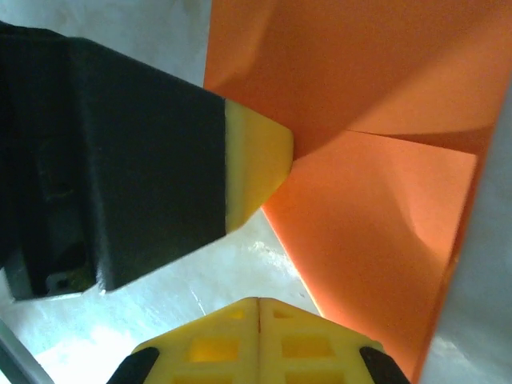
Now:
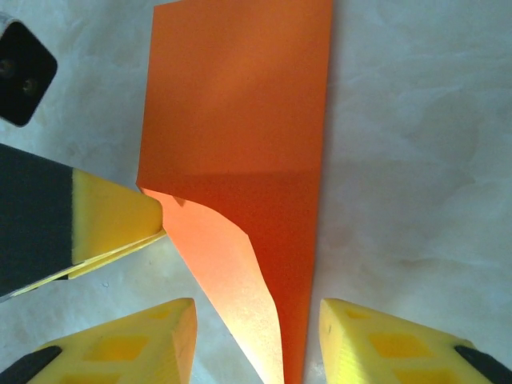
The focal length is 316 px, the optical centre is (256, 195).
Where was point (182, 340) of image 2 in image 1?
on the gripper
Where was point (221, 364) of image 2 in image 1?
hidden
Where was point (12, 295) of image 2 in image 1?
moved
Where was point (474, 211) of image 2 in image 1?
out of view
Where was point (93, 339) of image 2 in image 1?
on the gripper
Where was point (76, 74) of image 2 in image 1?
out of view
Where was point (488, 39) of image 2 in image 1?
out of view
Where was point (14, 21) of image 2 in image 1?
moved
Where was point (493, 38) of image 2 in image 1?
out of view
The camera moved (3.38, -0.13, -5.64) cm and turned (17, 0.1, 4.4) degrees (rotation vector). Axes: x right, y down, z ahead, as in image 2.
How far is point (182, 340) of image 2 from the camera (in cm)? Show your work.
Same point in image 1: it moves with the camera, so can't triangulate
Depth: about 7.8 cm
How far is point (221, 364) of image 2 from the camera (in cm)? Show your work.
Same point in image 1: hidden, so can't triangulate
Depth: about 16.2 cm
